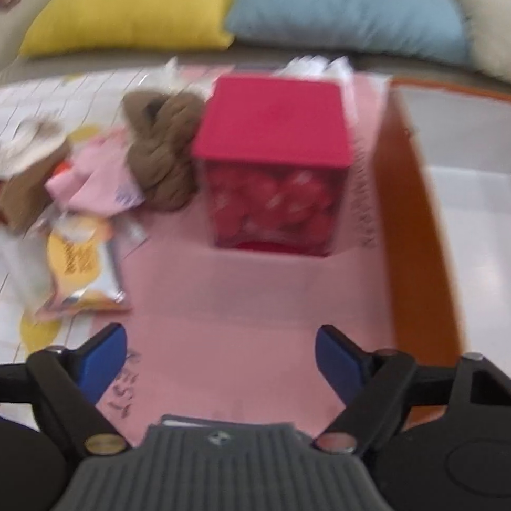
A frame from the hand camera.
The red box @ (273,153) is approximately 0.114m in width.
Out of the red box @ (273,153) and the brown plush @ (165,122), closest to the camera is the red box.
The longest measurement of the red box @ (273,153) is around 0.161m.
